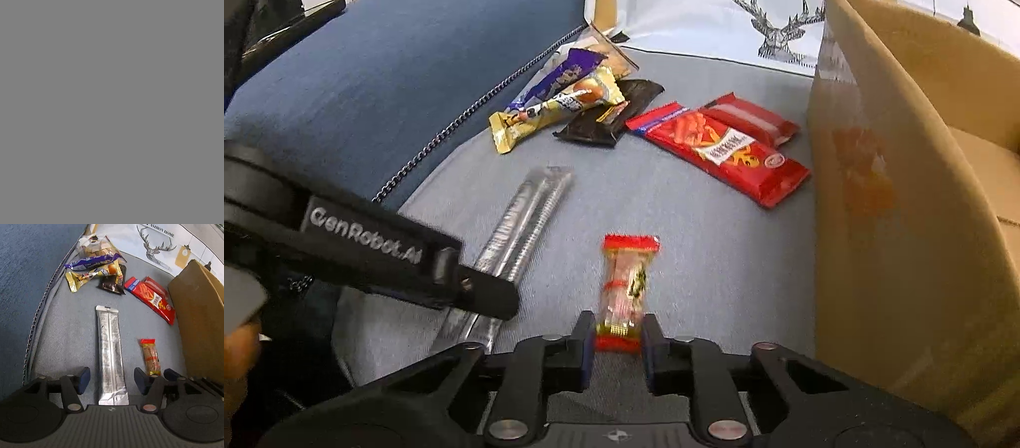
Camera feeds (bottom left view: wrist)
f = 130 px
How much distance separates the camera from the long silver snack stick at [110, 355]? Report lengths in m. The camera is separated from the long silver snack stick at [110, 355] by 0.19 m.
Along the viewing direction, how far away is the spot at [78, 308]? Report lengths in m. The spot at [78, 308] is at a depth of 0.21 m.
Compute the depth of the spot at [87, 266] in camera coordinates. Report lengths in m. The estimated depth of the spot at [87, 266] from the camera is 0.24 m.
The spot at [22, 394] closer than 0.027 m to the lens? no
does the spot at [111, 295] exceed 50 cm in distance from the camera no
